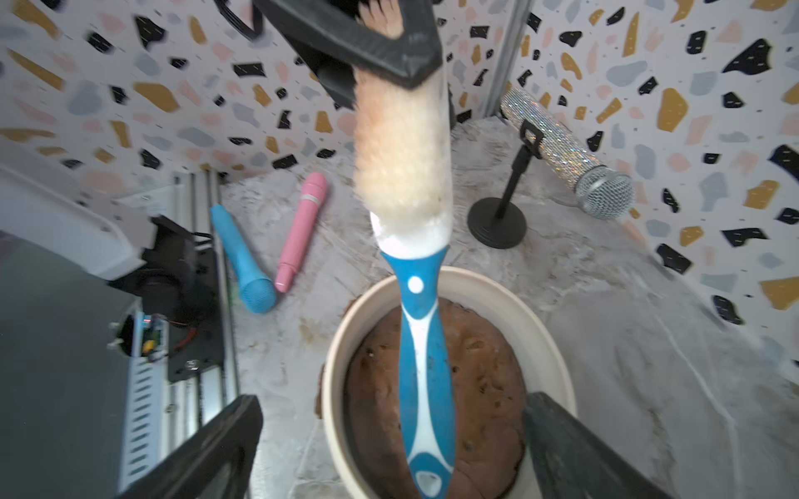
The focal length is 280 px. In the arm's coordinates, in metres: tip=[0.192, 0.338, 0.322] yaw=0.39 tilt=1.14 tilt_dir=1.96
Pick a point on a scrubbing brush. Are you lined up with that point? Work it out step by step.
Scrubbing brush: pixel (403, 175)
Where the gripper would land, going straight down: (390, 456)
Gap right in the image: about 0.002 m
Gap up in the image: about 0.058 m
Image right, in the arm's axes = (cos(yaw), sin(yaw)) = (cos(0.39), sin(0.39)) = (0.925, 0.380)
Image up, in the arm's axes = (-sin(yaw), cos(yaw)) = (-0.380, 0.925)
Move = gap right * image right + gap up * image up = 0.002 * (0.925, 0.380) + 0.058 * (-0.380, 0.925) = (-0.020, 0.054) m
New position = tip + move = (0.192, 0.338) + (-0.020, 0.054) = (0.172, 0.392) m
Length of the move = sqrt((-0.020)^2 + 0.054^2) = 0.058 m
Lined up (within 0.02 m)? 0.058 >= 0.02, so no
